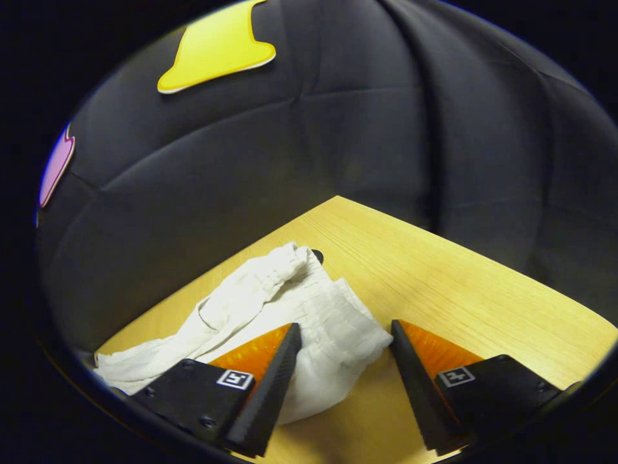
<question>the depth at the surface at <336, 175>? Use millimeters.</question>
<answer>About 384 millimeters.</answer>
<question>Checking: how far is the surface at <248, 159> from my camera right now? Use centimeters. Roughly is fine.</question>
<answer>About 29 centimeters.</answer>
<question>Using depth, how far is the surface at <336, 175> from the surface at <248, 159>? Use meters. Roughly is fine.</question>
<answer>About 0.17 meters.</answer>
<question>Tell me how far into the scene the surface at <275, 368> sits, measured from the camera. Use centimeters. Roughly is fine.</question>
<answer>About 8 centimeters.</answer>
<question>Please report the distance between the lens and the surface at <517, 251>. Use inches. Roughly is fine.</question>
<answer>About 11 inches.</answer>
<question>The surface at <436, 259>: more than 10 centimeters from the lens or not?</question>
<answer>Yes.</answer>
